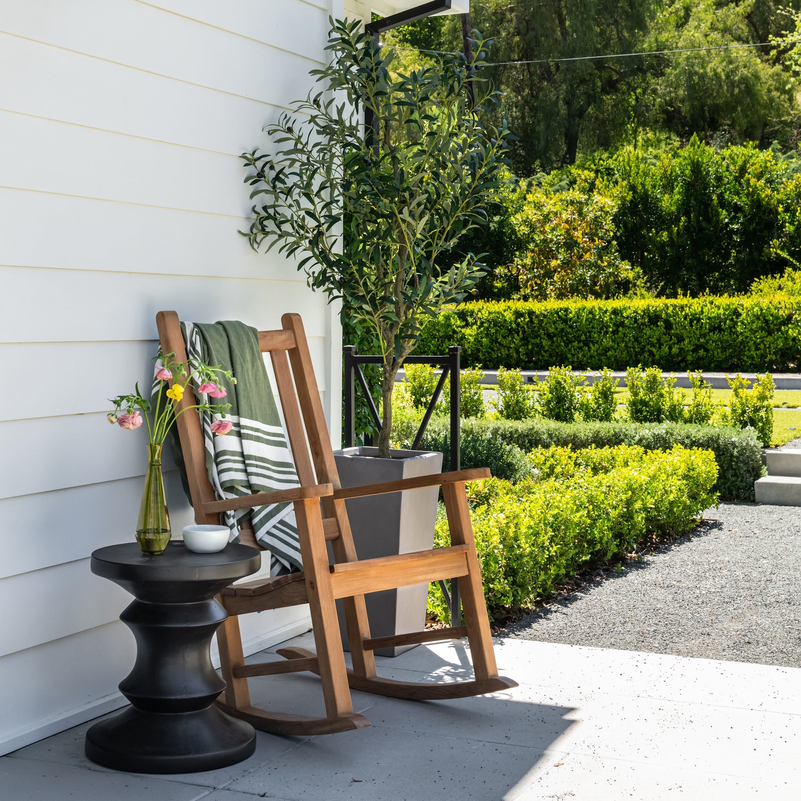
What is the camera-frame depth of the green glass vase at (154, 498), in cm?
219.5
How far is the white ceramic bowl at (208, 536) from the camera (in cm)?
219.1
